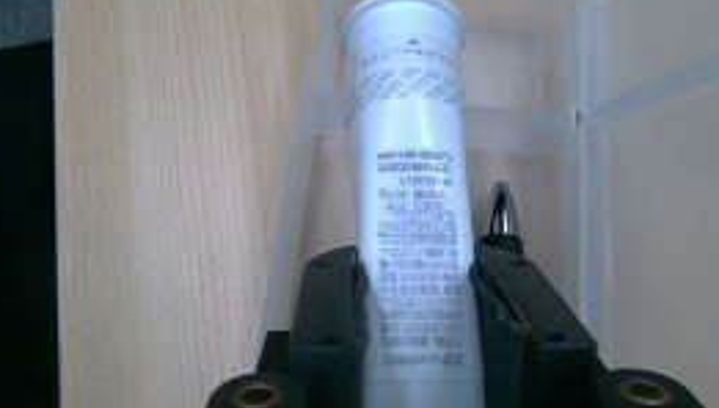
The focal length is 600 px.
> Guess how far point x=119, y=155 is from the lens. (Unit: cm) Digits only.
17.5
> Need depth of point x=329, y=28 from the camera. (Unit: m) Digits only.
0.187
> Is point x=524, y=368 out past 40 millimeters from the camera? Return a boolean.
true
